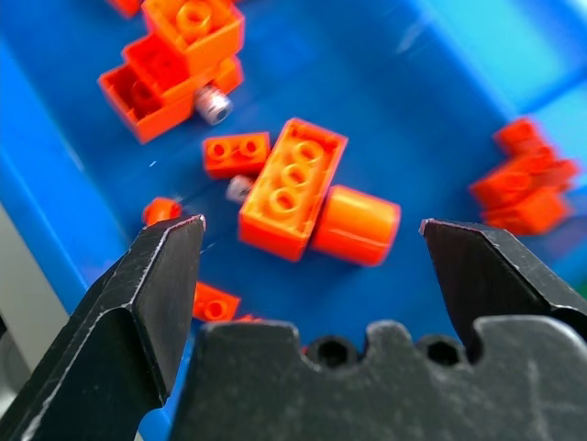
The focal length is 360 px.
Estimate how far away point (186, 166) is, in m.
0.188
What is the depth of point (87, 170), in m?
0.185
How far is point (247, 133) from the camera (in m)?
0.191
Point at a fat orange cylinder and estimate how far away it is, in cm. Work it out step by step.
Pixel: (357, 224)
Opposite edges: (321, 215), (394, 240)
Apparent span = √((394 − 321)² + (240 − 215)²) = 77 px
Actual span ≈ 3.3 cm
Distance = focal length × actual span / apparent span = 360 × 3.3 / 77 = 15.4 cm
